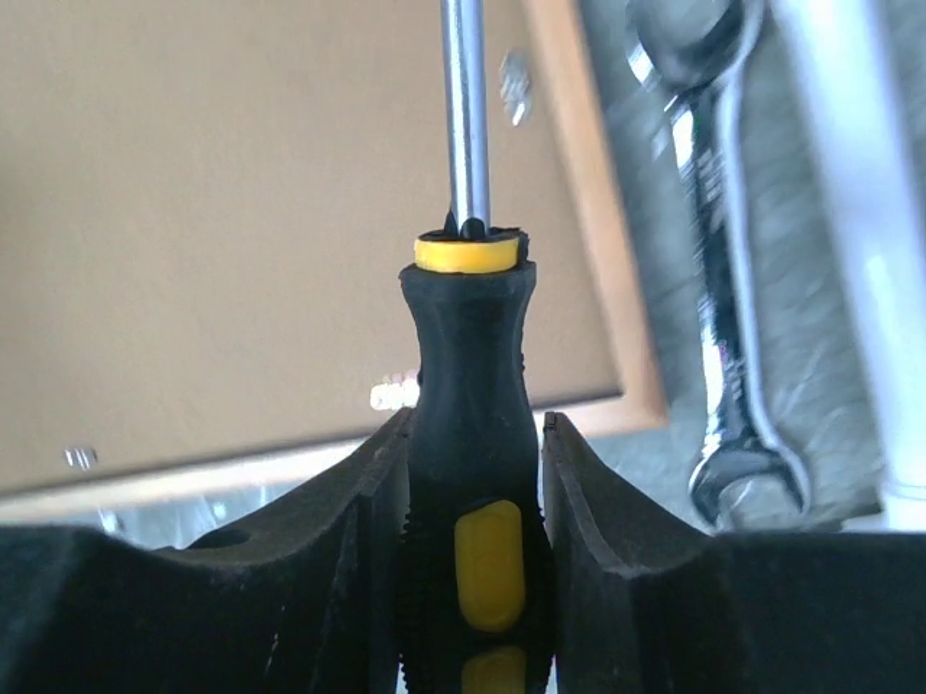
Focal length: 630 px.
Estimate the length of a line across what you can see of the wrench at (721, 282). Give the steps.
Real size: about 17.1 cm
Edges: (698, 40), (740, 481)
Size in pixels = sqrt((740 - 698)^2 + (481 - 40)^2) = 443 px
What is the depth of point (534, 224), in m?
0.253
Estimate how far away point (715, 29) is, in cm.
21.4
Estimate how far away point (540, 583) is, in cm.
11.1
